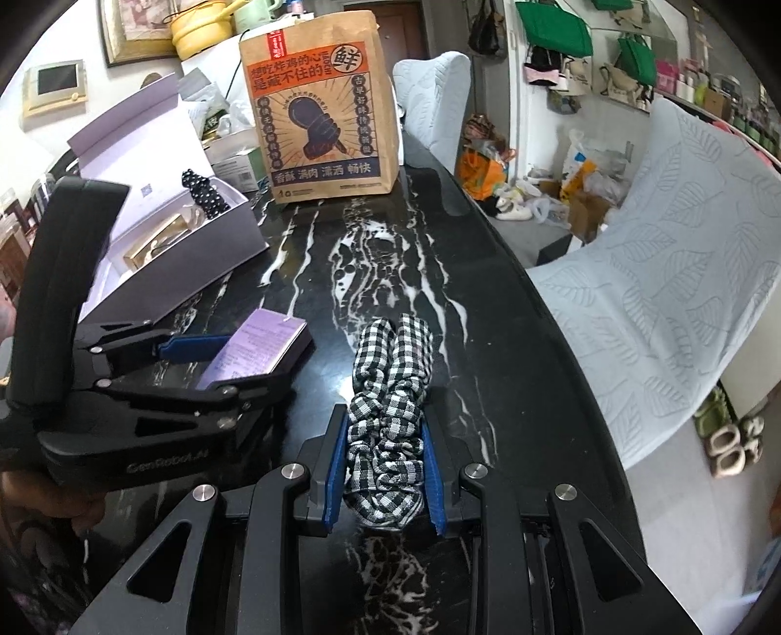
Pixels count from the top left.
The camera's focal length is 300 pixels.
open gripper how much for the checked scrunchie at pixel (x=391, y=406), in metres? Around 0.026 metres across.
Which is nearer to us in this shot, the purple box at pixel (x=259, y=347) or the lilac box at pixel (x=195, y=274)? The purple box is nearer.
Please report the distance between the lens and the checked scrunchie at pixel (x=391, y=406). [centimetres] It's 10.6 centimetres away.
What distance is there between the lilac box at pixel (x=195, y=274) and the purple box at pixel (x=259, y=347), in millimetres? It's about 146 millimetres.
